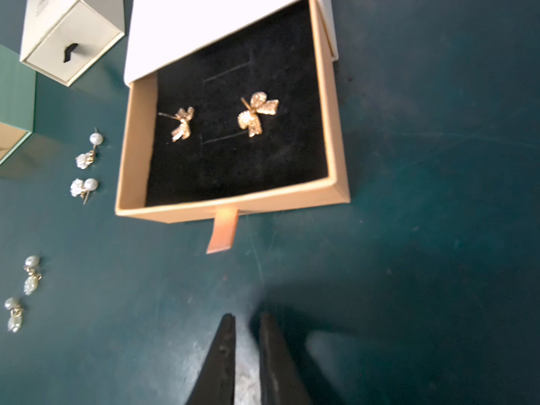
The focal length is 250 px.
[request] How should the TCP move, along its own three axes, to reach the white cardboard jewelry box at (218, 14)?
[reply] Left: 0.009 m, up: 0.100 m, forward: 0.060 m.
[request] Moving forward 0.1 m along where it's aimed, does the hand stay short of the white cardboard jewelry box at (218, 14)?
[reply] No.
